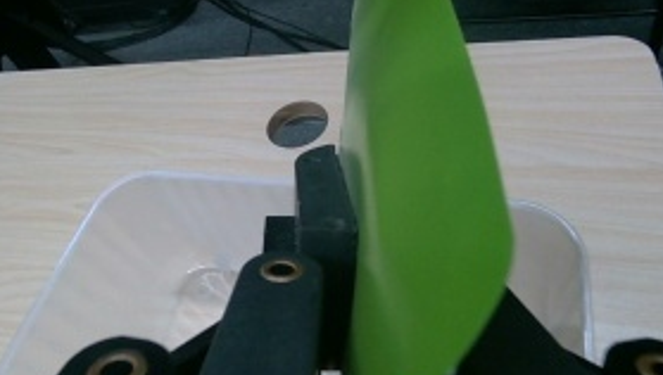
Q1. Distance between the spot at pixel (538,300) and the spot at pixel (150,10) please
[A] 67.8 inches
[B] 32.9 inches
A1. [A]

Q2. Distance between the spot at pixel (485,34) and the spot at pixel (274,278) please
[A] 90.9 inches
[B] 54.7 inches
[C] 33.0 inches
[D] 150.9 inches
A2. [B]

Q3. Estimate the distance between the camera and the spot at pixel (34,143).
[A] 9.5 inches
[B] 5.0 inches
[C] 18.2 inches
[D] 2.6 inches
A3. [C]

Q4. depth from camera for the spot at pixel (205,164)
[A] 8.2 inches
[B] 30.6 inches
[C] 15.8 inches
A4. [C]

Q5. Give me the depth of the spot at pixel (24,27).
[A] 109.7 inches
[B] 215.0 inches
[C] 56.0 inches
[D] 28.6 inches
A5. [C]

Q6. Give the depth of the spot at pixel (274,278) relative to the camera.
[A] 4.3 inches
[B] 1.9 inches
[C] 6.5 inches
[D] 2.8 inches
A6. [D]

